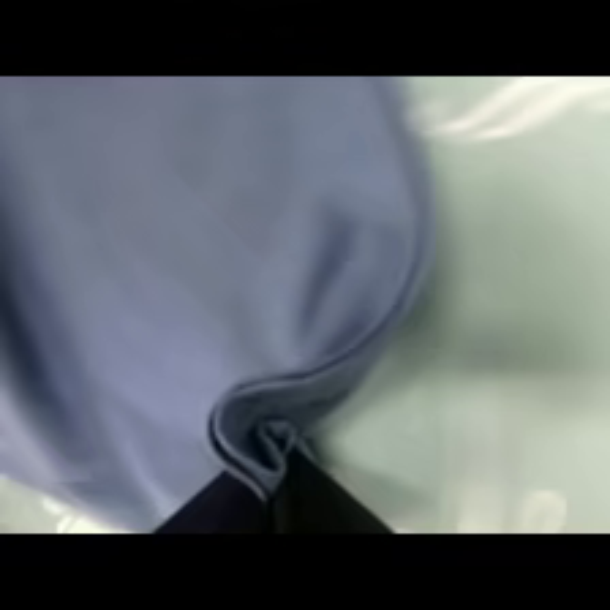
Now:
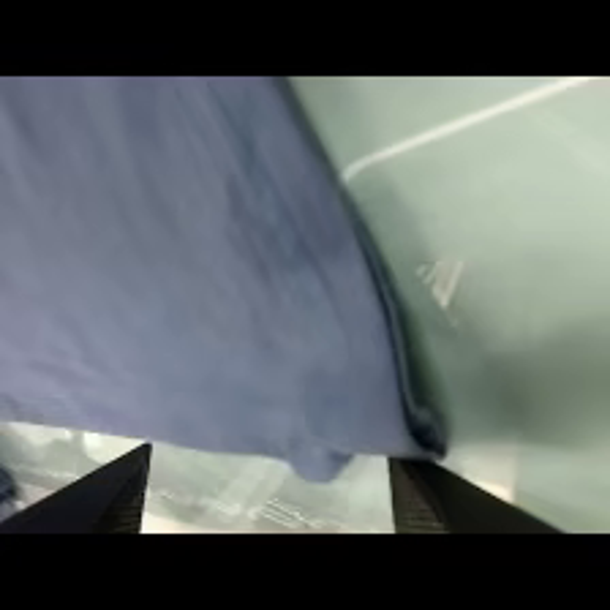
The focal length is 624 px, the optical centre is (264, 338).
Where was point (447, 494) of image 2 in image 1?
on the gripper
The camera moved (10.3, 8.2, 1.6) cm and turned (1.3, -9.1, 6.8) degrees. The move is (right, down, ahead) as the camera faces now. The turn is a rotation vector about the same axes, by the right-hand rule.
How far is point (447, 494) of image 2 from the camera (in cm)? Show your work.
Match in image 1: it moves with the camera, so can't triangulate
Estimated depth ≈ 15.4 cm
